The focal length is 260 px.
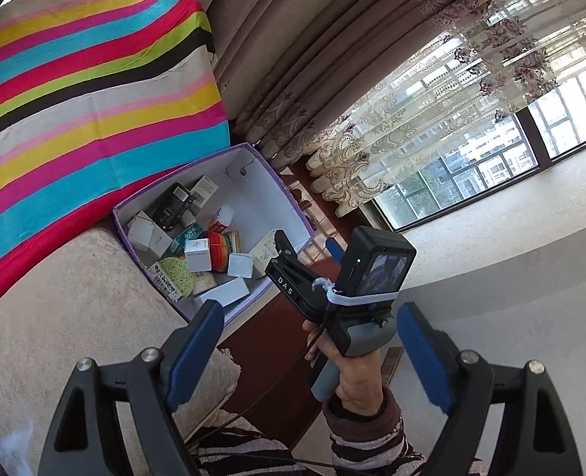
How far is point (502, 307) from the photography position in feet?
2.31

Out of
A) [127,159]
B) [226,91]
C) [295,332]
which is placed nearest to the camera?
[127,159]

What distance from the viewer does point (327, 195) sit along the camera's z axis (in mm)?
1312

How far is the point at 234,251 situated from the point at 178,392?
0.44 m

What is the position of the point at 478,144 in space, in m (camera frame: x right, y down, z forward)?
(0.986, -0.500, 1.051)

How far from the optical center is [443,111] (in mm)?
791

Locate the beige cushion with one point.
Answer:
[64,314]

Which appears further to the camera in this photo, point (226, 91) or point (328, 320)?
point (226, 91)

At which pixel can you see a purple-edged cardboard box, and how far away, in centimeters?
[265, 168], 52.1 centimeters

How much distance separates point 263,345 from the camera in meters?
1.07

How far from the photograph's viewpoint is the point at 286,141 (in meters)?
1.15

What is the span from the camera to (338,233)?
1522 millimetres

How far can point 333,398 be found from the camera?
28.0cm

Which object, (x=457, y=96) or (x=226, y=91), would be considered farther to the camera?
(x=226, y=91)

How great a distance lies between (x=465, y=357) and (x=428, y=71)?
1.08m

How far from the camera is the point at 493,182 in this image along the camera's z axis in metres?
1.08

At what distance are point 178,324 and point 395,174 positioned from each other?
104.7 centimetres

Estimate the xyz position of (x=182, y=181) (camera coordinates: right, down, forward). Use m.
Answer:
(-0.208, -0.105, 0.446)

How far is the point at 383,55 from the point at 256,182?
0.65 metres
